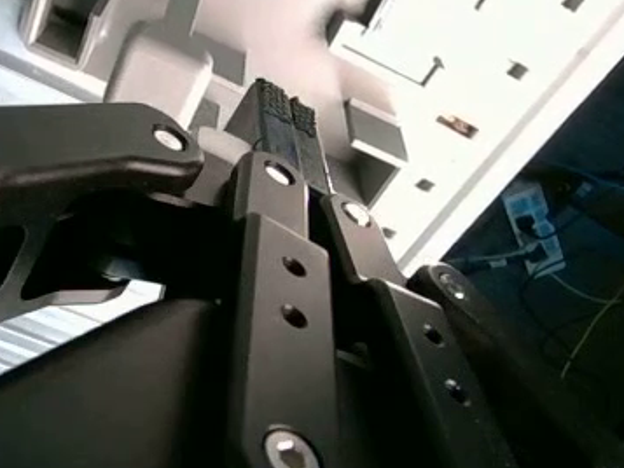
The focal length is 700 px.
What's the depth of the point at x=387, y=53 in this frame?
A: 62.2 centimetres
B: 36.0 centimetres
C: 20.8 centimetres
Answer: B
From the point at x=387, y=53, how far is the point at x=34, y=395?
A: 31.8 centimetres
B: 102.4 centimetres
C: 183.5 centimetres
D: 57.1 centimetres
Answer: A
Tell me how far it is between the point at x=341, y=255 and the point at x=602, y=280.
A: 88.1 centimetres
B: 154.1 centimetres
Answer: B
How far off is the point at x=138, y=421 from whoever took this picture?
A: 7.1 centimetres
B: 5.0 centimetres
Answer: A
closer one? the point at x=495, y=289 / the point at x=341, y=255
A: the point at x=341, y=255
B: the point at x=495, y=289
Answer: A
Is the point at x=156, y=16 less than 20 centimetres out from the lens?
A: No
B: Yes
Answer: A
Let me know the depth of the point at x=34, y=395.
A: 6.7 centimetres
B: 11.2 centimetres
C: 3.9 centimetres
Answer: A
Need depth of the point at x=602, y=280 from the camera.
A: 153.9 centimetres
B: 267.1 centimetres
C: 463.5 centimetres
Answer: A
